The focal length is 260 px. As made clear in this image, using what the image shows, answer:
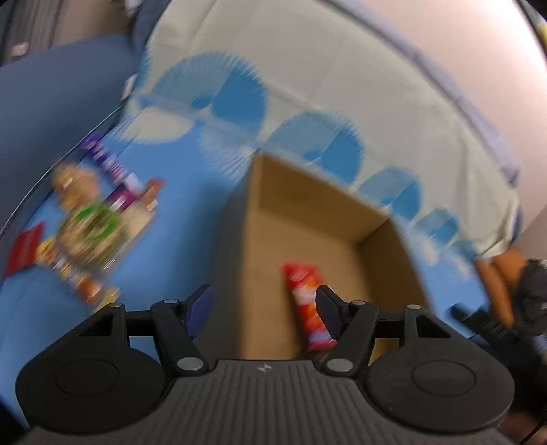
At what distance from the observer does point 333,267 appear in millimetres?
428

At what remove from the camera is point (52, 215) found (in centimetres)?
26.0

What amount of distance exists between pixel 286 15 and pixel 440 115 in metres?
0.52

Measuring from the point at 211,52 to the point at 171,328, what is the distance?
573mm

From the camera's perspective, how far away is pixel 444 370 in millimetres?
48

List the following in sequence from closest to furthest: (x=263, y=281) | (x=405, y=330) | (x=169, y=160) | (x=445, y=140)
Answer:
(x=405, y=330) < (x=263, y=281) < (x=169, y=160) < (x=445, y=140)

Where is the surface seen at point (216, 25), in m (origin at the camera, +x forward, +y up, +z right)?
(0.419, 0.447, -0.111)

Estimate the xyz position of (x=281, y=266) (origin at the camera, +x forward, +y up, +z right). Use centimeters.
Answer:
(37.3, -5.6, 2.1)

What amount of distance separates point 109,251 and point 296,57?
21.22 inches

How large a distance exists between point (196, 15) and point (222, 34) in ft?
0.26

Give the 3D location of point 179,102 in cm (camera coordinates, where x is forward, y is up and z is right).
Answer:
(51.1, 29.1, -20.2)

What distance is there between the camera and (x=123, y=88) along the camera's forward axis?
40.2 cm

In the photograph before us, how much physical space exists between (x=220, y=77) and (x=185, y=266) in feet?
1.38

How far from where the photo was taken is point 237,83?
0.50 metres

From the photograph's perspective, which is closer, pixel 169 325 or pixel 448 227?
pixel 169 325

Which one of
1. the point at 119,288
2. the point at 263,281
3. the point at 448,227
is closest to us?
the point at 119,288

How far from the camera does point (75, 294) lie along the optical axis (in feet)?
0.72

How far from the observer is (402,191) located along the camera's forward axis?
2.335 ft

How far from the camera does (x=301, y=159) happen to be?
2.065ft

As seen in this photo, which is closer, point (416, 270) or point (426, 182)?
point (416, 270)

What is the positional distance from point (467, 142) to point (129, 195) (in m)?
0.96

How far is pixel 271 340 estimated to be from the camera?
282 mm

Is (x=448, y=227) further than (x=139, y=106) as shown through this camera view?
Yes
